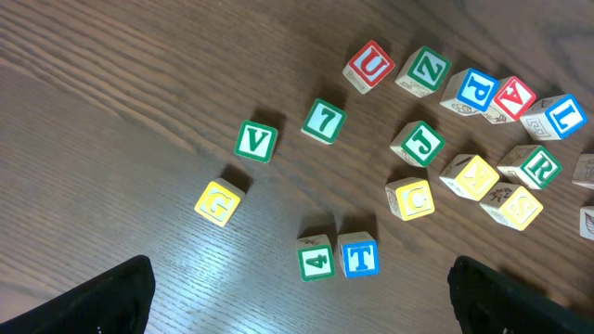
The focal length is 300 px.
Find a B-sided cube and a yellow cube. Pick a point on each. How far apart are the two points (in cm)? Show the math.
B-sided cube: at (510, 204), depth ≈ 26.4 cm
Yellow cube: at (221, 198), depth ≈ 25.6 cm
Offset in the image plane ≈ 25.3 cm
Depth offset = 26.4 − 25.6 = 0.8 cm
Straight-line distance = √(offset in the image plane² + depth offset²) = √(25.3² + 0.8²) = 25.3 cm
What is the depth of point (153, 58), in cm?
27.7
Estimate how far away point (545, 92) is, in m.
0.29
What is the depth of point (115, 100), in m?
0.28
